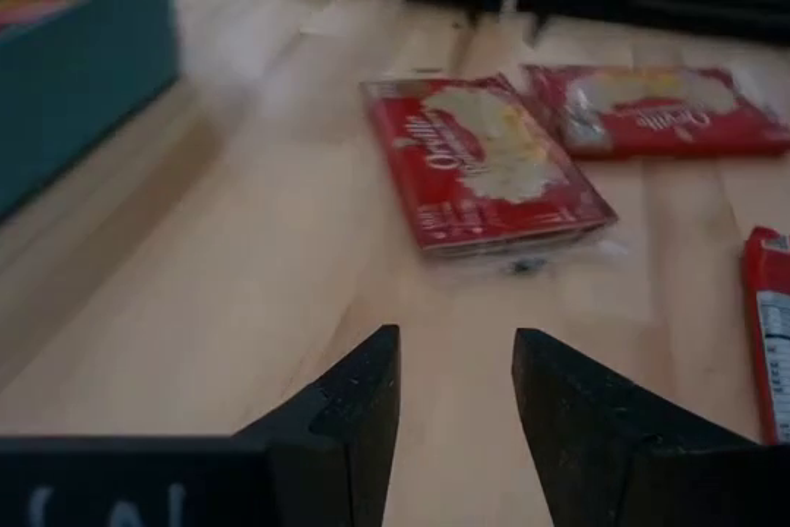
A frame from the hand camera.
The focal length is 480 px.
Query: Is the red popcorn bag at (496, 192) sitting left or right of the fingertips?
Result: Right.
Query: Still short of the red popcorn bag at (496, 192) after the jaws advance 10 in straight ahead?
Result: No.
